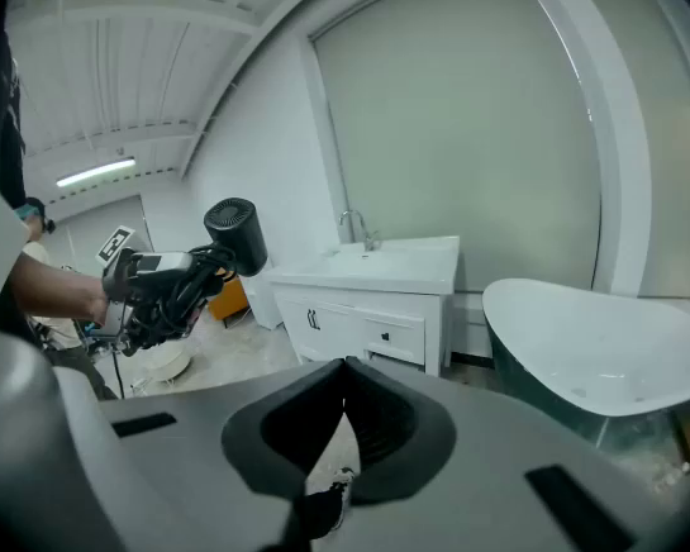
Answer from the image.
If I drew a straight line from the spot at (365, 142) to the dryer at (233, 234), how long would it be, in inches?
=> ~45.6 inches
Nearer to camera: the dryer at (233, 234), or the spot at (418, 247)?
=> The dryer at (233, 234), I think.
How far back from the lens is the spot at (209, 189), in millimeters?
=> Roughly 2300 millimeters from the viewpoint.
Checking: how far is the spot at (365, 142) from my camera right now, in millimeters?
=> Roughly 1030 millimeters.
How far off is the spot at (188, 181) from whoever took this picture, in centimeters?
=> 289.5 centimeters from the camera.
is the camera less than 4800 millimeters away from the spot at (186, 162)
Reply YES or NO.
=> YES
